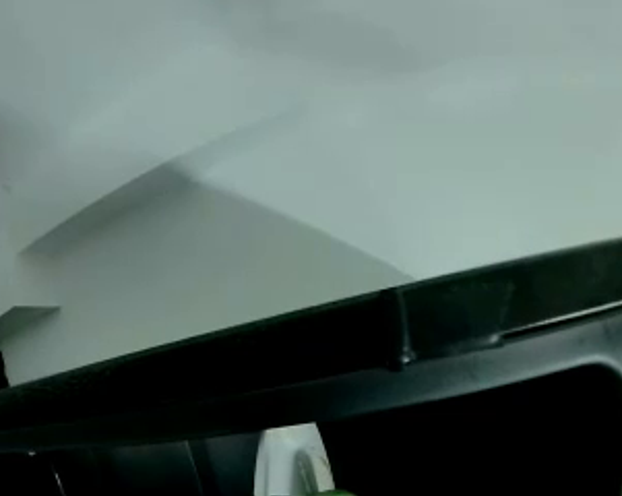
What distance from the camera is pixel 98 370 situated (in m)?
0.097

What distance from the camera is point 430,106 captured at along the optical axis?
462 millimetres

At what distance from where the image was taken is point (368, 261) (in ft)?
1.448

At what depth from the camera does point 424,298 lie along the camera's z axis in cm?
8.4

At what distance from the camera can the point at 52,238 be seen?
17.91 inches

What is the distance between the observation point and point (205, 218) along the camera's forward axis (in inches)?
18.82

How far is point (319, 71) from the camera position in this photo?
0.438m

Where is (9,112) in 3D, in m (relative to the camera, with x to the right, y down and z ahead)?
(-0.411, -0.235, 0.341)

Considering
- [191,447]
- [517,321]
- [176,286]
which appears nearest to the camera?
[517,321]

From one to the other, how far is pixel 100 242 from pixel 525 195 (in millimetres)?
678

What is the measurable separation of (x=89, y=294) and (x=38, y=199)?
19.5 centimetres

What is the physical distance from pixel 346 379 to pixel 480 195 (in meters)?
0.431

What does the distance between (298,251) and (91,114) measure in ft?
1.286

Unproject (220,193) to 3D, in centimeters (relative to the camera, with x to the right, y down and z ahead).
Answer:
(-13.6, -8.8, 48.0)

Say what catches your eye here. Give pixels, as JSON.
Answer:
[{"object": "plate", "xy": [286, 470]}]

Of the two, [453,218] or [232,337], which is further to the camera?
[453,218]

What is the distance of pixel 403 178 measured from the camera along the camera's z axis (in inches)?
17.83

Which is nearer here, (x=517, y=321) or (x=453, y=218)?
(x=517, y=321)
